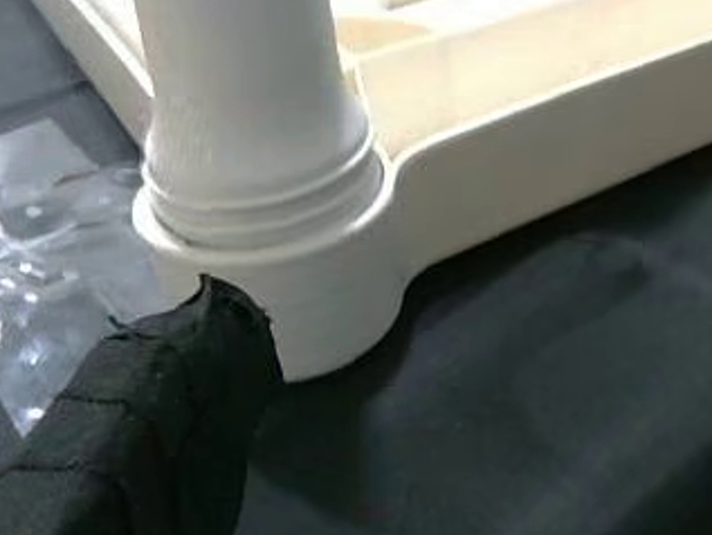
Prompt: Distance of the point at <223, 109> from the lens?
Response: 18 cm

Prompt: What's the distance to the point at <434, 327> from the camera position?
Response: 23 cm

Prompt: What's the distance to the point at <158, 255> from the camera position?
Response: 20 cm

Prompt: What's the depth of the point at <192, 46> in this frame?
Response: 17 cm

